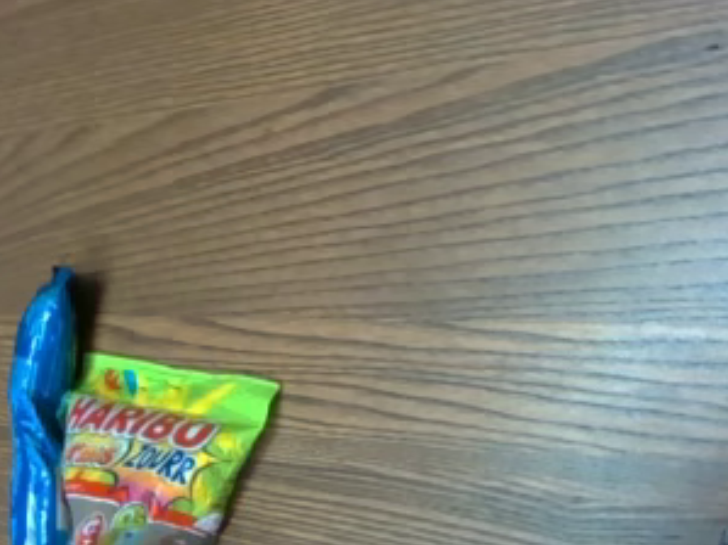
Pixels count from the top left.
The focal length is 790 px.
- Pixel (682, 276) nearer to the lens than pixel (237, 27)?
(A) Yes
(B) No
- A
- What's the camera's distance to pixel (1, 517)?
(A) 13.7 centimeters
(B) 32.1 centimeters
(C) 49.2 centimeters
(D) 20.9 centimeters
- C
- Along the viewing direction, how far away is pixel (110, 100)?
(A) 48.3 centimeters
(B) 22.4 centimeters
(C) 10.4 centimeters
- A
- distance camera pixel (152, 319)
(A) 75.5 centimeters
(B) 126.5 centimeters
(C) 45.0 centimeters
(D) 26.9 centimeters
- C
